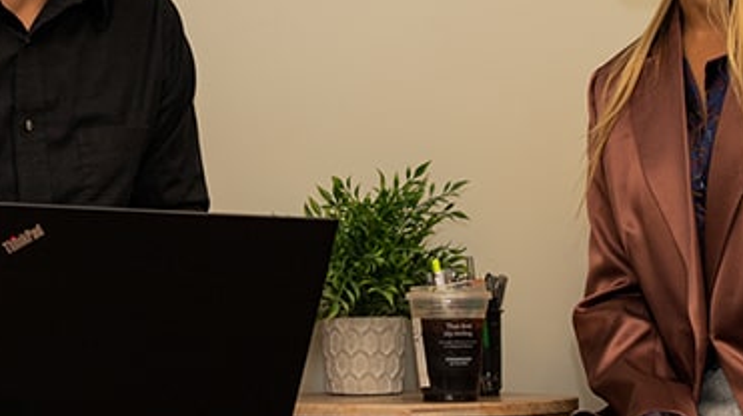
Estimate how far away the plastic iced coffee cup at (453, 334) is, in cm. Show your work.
Edge pixels: (448, 282), (448, 402)
Actual size ≈ 18.2 cm
Apparent size = 402 − 282 = 120 px
Focal length ≈ 1780 px
Depth = focal length × actual size / apparent size = 1780 × 18.2 / 120 = 270.0 cm
